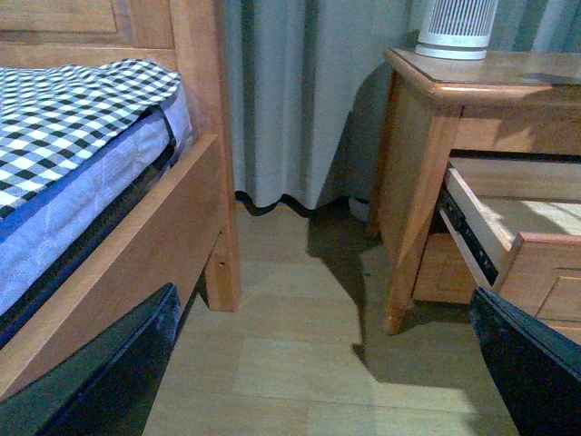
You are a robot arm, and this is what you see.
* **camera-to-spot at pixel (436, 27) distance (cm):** 64.6
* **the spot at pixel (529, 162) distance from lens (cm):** 49.0
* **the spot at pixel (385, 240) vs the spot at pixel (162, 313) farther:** spot at pixel (385, 240)
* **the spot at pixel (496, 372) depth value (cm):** 8.8
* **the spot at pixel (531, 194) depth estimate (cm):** 49.2
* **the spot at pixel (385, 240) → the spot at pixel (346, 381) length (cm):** 27.9
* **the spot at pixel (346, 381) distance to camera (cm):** 62.6
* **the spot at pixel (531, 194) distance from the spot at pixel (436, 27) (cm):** 35.5
